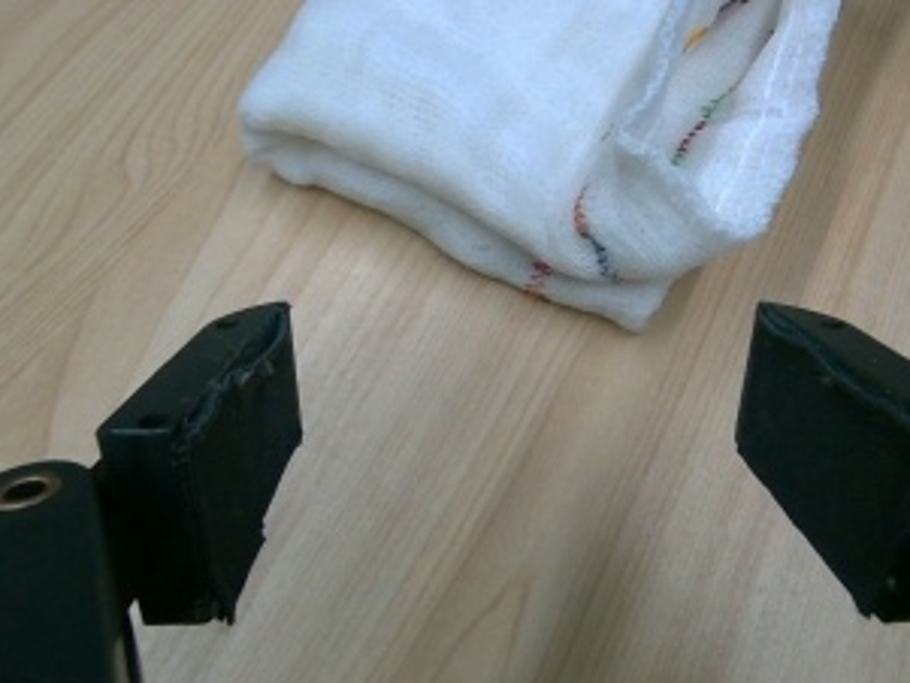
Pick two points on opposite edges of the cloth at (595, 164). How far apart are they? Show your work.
Actual size ≈ 13.4 cm
Edges: (264, 164), (793, 164)
Apparent size = 793 - 264 = 529 px
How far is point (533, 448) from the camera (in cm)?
14.8
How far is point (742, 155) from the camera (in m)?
0.140
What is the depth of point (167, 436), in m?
0.067
